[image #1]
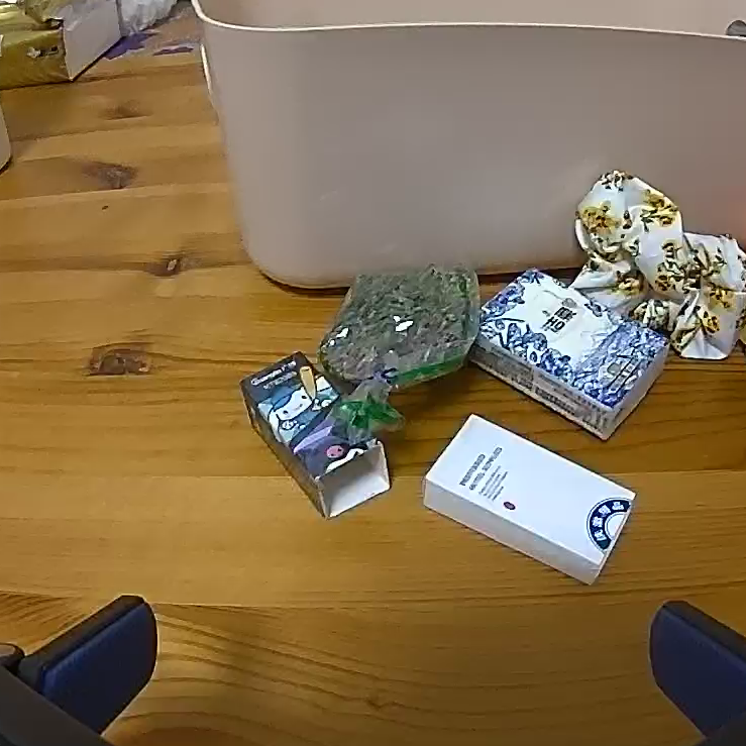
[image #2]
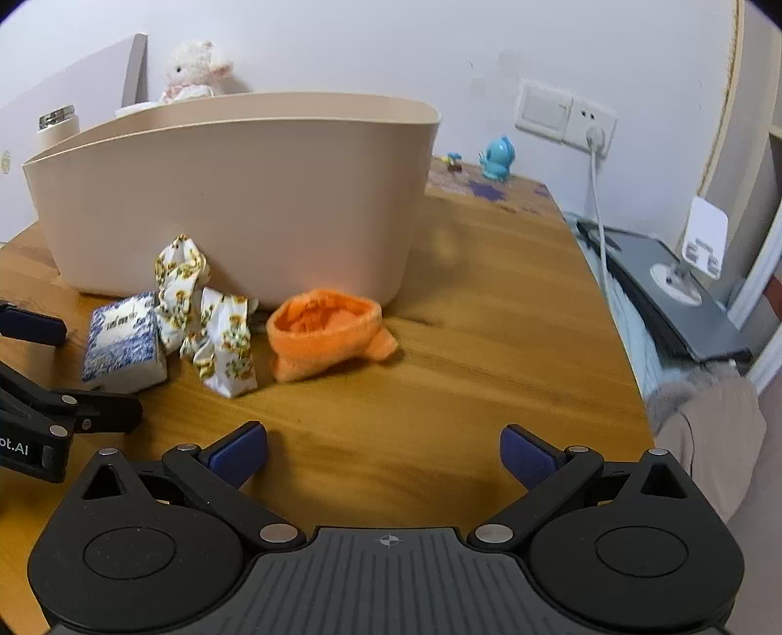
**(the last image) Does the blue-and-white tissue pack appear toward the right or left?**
left

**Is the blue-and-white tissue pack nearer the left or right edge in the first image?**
right

